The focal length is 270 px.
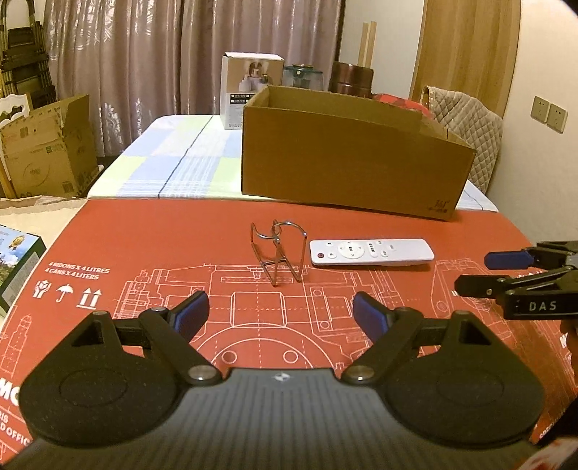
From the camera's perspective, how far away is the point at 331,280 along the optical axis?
26.7cm

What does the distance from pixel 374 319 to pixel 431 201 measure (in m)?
0.321

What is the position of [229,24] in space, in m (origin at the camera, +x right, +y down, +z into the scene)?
(-0.285, -1.126, 1.149)

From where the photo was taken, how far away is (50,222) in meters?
0.680

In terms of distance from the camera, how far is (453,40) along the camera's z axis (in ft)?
1.896

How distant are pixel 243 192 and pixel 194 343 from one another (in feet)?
0.765

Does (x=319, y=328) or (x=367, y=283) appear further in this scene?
(x=367, y=283)

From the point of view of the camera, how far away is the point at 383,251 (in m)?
0.284

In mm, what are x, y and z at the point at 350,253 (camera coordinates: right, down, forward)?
(74, 26, 283)

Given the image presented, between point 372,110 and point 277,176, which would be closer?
point 277,176

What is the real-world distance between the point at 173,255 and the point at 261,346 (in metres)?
0.140

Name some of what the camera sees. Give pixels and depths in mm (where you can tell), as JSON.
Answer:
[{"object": "red printed mat", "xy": [145, 246], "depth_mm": 277}, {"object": "open brown cardboard box", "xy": [354, 159], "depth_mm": 333}, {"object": "glass jar", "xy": [302, 76]}, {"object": "brown canister", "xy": [352, 81], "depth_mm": 578}, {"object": "white remote control", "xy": [371, 252], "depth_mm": 284}, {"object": "checked cloth", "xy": [181, 159], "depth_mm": 461}]

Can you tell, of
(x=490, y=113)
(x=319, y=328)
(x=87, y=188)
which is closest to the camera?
(x=319, y=328)

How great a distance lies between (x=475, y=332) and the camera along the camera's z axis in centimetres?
7.0

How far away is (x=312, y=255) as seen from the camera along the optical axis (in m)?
0.282

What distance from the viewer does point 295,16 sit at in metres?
1.119

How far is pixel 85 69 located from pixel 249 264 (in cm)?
173.3

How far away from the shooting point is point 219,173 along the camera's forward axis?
42.8 cm
